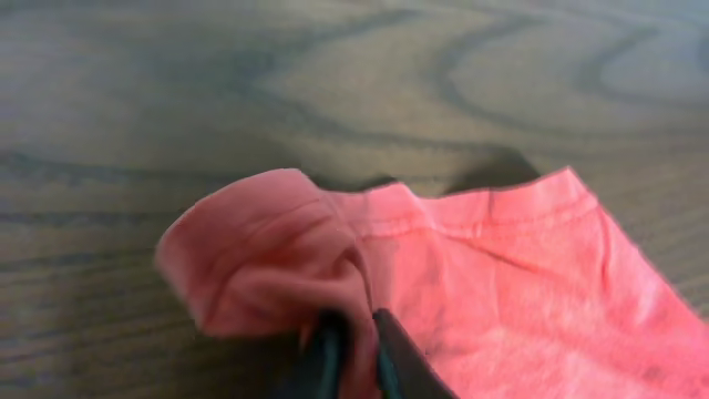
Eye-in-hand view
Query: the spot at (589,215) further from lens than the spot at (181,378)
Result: Yes
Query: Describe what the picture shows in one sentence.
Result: A pinkish-red piece of cloth with a stitched hem lies partly folded on a dark wood-grain surface, with blurry dark gripper tips at the bottom edge.
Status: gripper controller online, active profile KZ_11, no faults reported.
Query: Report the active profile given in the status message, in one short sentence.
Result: The active profile is KZ_11.
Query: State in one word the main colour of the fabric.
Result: Pink
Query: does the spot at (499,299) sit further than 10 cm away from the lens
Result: Yes
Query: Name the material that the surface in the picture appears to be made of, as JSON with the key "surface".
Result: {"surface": "wood"}
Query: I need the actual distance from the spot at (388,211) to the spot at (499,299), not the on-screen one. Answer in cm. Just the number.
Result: 6
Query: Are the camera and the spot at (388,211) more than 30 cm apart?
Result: No
